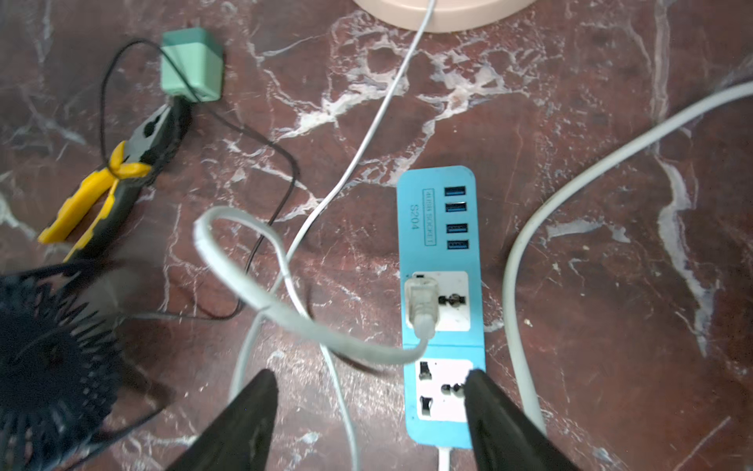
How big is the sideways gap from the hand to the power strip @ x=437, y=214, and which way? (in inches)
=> Right: 1.6 inches.
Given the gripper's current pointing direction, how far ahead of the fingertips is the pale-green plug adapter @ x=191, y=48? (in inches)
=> 7.4 inches.
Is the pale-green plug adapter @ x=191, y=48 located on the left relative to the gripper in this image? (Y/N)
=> Y.
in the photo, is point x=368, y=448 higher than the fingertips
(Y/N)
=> N.
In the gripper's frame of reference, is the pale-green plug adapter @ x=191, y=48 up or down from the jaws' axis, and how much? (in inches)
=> Up: 4.6 inches.
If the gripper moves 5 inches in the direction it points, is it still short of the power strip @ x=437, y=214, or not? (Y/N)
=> N.
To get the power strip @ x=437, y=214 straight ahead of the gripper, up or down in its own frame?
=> Up.
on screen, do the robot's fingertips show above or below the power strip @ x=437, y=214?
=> Below.
